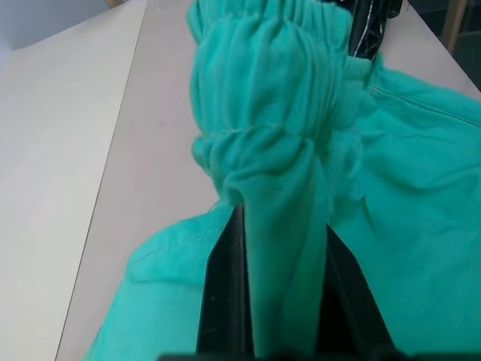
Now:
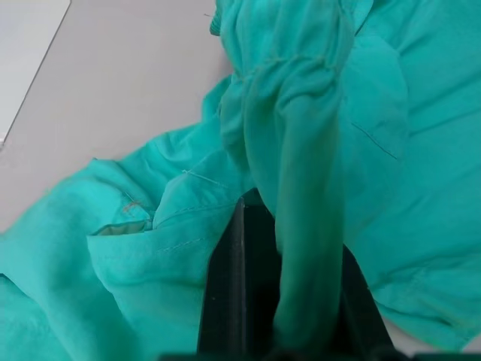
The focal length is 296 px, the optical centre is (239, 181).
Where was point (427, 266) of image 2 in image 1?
out of view
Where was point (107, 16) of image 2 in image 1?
[131, 187]
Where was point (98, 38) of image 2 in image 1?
[126, 211]
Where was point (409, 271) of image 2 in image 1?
out of view
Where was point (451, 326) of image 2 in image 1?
out of view
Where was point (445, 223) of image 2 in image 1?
out of view
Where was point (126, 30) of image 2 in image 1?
[149, 198]
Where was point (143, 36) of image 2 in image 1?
[164, 202]
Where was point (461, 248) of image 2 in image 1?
out of view
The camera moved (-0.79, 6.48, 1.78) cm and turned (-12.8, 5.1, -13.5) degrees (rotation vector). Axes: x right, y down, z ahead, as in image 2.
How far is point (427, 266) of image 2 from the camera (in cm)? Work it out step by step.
Match in image 1: out of view, so can't triangulate
Depth ≈ 14.0 cm
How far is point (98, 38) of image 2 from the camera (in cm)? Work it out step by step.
Match in image 1: (126, 211)
Lens distortion: small
With the camera's turn undone = (126, 211) rotated by (12.8, -5.1, 13.5) degrees = (97, 113)
Disparity in y = 113 - 38 = 75 px
Pixels from centre = 113 - 181 = -68 px
Depth = (focal length * move down - pixels from centre * move ahead) / disparity = (296 * 6.48 - (-68) * 1.78) / 75 = (1918.08 - (-121.04)) / 75 = 2039.12 / 75 = 27.2 cm
